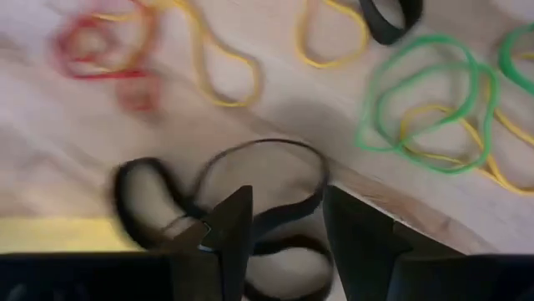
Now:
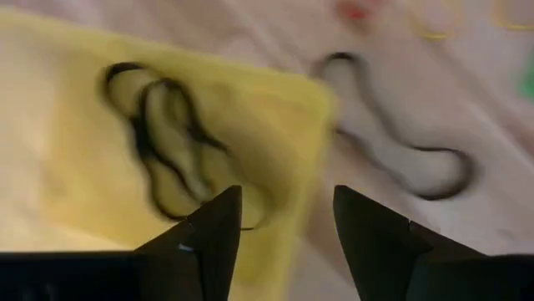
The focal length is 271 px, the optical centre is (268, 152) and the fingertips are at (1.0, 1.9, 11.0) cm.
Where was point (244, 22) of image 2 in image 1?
[37, 146]
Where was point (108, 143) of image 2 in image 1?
out of view
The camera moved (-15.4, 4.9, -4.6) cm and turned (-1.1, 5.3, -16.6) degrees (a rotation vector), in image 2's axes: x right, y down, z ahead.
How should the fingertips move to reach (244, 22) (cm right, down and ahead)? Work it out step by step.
Match in image 1: (37, 146)
Lens distortion: small
With the camera's turn undone = (37, 146) rotated by (1.1, -5.3, 16.6) degrees = (3, 64)
Shift in x = 3 − 244 = -241 px
Pixels from centre = 3 − 268 = -265 px
Depth = (focal length × move right − pixels from centre × move ahead) / shift = (271 × (-15.4) − (-265) × (-4.6)) / (-241) = (-4173.4 − 1219) / (-241) = -5392.4 / (-241) = 22.4 cm
Right of the camera ≈ -2.1 cm
Down from the camera ≈ -10.9 cm
From the fingertips = (right, down, depth) − fingertips = (-2.1, -10.9, 22.4) − (1.0, 1.9, 11.0) = (-3.1, -12.8, 11.4) cm
Between the fingers? no
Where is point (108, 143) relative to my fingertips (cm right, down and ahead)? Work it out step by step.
Match in image 1: out of view, so can't triangulate
Estimated depth ≈ 24.3 cm
Right of the camera ≈ -14.6 cm
Down from the camera ≈ -0.9 cm
From the fingertips = (right, down, depth) − fingertips = (-14.6, -0.9, 24.3) − (1.0, 1.9, 11.0) = (-15.6, -2.8, 13.3) cm
Between the fingers? no
